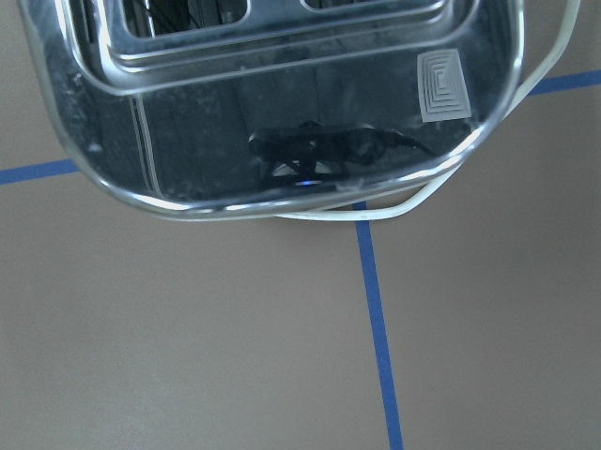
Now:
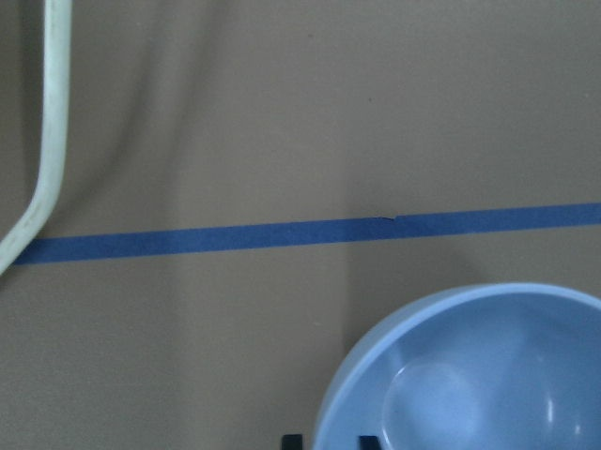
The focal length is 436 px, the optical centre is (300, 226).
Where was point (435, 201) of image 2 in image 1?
out of view
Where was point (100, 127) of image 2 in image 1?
[547, 17]
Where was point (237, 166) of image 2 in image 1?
out of view
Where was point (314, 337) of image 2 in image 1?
out of view
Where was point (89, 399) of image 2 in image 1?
[546, 177]
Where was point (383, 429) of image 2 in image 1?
out of view
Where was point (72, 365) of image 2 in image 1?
[537, 157]
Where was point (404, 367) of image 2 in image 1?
out of view
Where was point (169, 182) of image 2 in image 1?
[586, 44]
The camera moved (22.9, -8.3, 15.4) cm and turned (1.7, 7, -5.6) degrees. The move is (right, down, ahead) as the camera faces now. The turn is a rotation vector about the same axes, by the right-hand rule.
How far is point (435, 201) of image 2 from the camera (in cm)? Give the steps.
In image 1: out of view, so can't triangulate
Depth by eye: about 19.2 cm
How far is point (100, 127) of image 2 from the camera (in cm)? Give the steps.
In image 1: (547, 17)
Lens distortion: small
With the camera's turn undone = (547, 17) rotated by (-1.7, -7, 5.6) degrees = (495, 65)
Shift in x = 495 - 100 = 395 px
Pixels from centre = 495 - 300 = 195 px
Depth = (focal length * move right - pixels from centre * move ahead) / shift = (436 * 22.9 - 195 * 15.4) / 395 = (9984.4 - 3003) / 395 = 6981.4 / 395 = 17.7 cm
